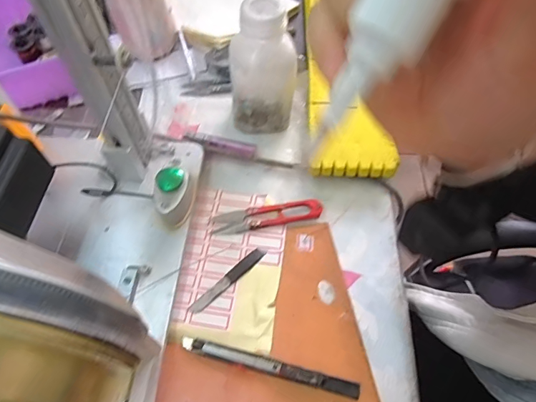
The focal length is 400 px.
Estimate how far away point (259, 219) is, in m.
0.360
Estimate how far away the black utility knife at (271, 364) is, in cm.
29.7
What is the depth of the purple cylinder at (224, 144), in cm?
40.0
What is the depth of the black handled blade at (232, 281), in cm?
33.4
